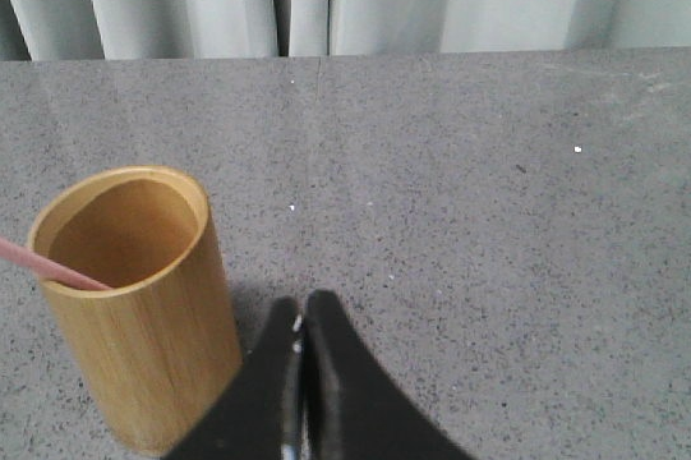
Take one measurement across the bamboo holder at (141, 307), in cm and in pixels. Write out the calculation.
True span ≈ 7.3 cm
Edge pixels: (62, 333), (226, 287)
Span in the image = √((226 - 62)² + (333 - 287)²) = 170 px
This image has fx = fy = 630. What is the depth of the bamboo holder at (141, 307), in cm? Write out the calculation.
Distance from the camera = focal length · true span / span in the image = 630 · 7.3 / 170 = 27.1 cm
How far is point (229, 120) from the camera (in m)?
0.569
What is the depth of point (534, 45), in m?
0.638
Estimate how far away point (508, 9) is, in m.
0.630
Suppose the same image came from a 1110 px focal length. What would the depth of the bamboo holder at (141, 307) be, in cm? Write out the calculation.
Distance from the camera = focal length · true span / span in the image = 1110 · 7.3 / 170 = 47.7 cm
